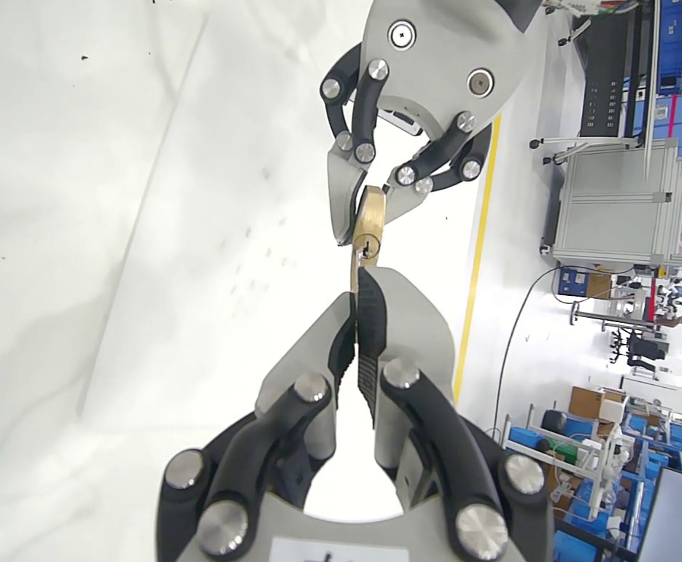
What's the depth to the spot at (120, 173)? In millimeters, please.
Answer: 214 mm or so.
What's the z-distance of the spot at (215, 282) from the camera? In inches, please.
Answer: Approximately 10.2 in.
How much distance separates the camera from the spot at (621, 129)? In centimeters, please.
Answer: I'd say 234.4 cm.
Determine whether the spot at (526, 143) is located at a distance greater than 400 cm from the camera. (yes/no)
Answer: No
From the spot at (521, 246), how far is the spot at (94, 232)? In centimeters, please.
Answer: Estimated: 282.6 cm.
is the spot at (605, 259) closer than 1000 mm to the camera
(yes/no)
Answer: No
